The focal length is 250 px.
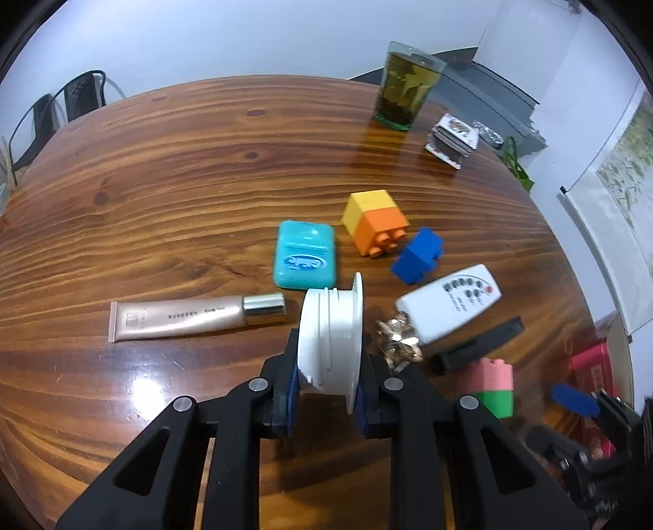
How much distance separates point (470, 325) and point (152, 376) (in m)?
0.235

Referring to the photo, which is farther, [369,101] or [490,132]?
[490,132]

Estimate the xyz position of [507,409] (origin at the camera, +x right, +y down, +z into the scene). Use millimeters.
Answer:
(124, 92, 113)

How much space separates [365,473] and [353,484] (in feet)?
0.035

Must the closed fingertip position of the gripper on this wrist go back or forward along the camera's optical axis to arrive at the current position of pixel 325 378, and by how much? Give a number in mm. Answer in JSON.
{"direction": "back", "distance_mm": 43}

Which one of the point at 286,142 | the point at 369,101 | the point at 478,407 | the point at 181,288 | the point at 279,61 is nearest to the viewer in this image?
the point at 478,407

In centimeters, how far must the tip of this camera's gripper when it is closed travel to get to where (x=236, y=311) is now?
5.0

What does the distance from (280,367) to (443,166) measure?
33.7 centimetres

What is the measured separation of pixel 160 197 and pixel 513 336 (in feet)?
1.059

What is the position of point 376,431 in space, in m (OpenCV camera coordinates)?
(0.017, 0.050, 0.065)

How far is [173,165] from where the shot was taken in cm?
21.0

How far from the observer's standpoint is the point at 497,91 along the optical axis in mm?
989

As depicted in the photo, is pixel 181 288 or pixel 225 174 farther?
pixel 225 174

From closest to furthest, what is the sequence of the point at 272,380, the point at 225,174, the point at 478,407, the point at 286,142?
the point at 478,407, the point at 272,380, the point at 225,174, the point at 286,142

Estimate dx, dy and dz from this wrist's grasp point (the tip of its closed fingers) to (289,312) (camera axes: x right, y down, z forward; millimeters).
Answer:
(-21, -9, 28)

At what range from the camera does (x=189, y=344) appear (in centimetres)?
13.5

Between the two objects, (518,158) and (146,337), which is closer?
(146,337)

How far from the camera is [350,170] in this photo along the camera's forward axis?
0.803 ft

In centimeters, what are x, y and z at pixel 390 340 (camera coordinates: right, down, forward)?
(4.1, 4.0, 14.2)

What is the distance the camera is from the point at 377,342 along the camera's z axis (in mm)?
155

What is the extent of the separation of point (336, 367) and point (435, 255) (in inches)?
4.85

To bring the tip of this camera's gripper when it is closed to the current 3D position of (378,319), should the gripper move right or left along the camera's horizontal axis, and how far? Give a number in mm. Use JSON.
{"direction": "right", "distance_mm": 39}

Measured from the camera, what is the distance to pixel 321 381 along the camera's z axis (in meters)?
0.088

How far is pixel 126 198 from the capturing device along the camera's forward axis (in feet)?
0.593

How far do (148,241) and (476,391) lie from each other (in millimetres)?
260

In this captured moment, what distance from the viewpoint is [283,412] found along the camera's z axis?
0.067 meters

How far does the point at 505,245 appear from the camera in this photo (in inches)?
9.50
